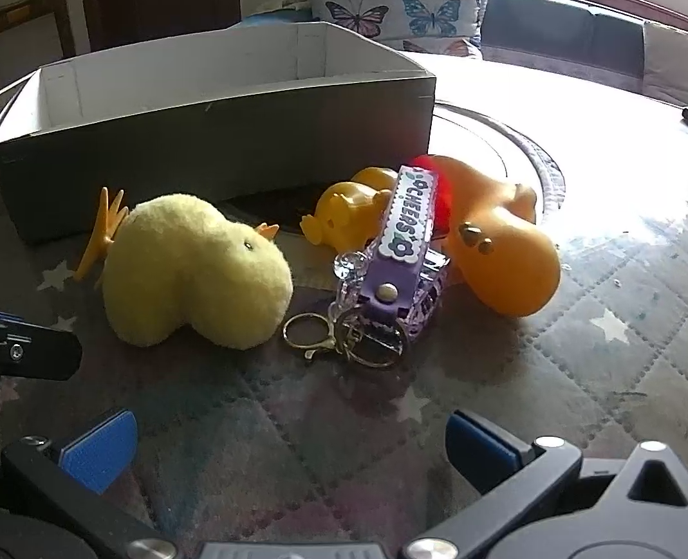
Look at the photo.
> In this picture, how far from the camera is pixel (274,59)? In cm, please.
41.7 cm
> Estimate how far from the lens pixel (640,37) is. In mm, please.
1493 mm
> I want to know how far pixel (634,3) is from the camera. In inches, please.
66.7 in
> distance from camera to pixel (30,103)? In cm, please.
29.2 cm
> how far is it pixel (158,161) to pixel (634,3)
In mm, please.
2451 mm
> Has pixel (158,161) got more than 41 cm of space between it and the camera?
no
